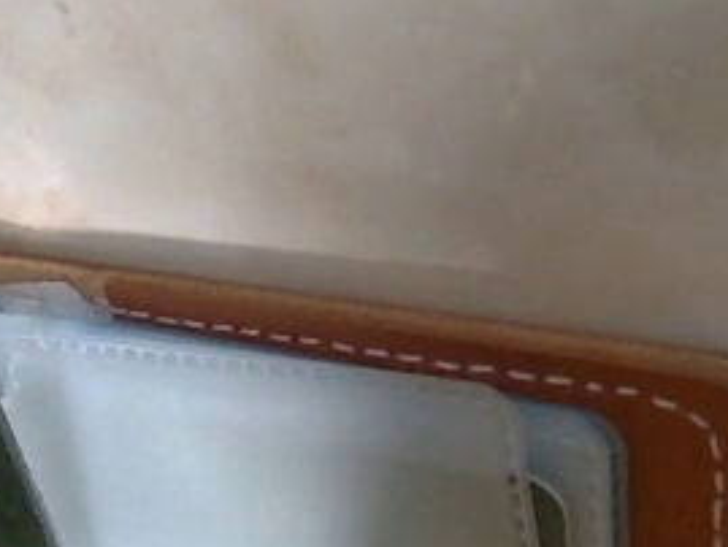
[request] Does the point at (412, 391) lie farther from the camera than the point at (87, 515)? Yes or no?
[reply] no
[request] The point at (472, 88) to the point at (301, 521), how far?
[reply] approximately 39 millimeters
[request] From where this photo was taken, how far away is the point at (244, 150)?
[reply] approximately 84 millimeters
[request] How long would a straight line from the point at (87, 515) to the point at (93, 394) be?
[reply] approximately 16 millimeters
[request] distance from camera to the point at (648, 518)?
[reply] approximately 72 millimeters
